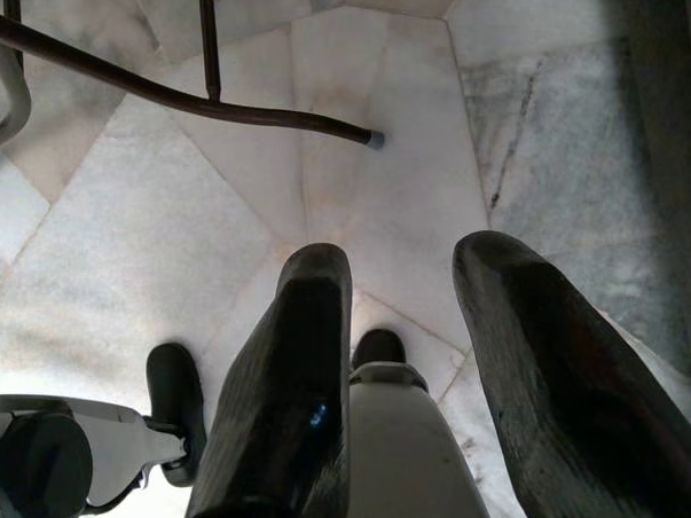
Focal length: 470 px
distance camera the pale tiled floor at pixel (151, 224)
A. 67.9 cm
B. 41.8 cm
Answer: A
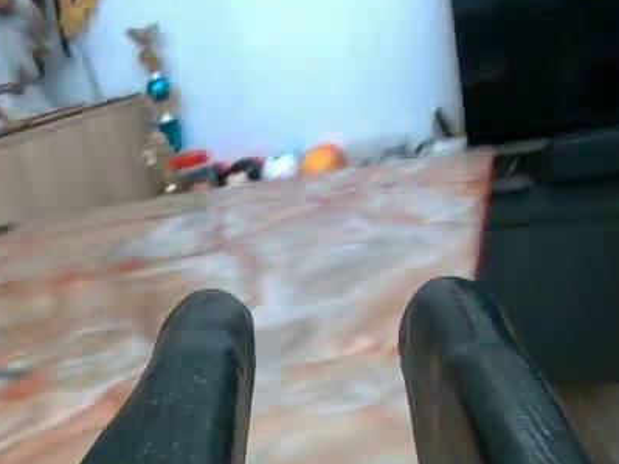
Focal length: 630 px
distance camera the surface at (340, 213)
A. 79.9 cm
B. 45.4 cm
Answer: A
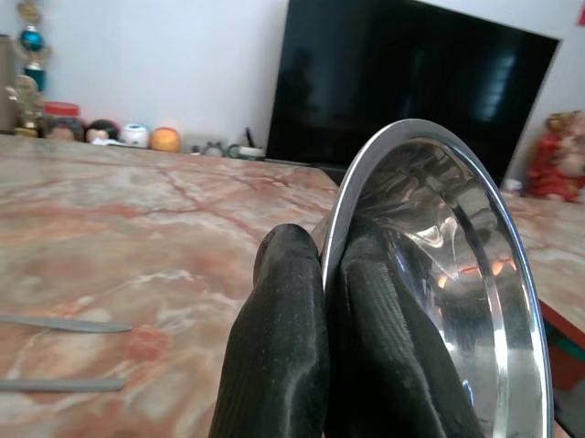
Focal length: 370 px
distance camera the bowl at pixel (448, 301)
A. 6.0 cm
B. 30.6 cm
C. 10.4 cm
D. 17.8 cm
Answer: D
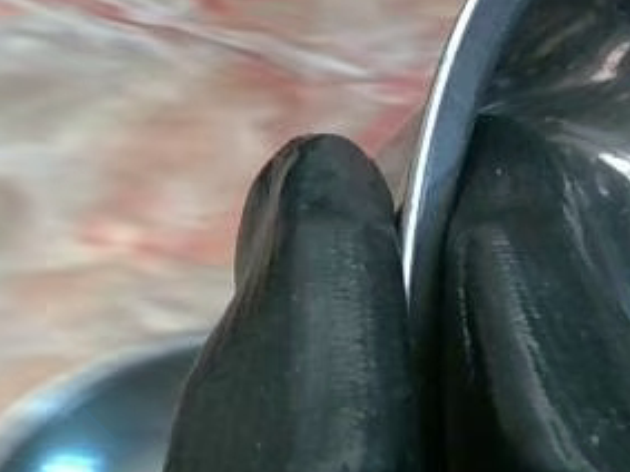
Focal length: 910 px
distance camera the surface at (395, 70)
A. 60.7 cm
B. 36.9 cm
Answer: A
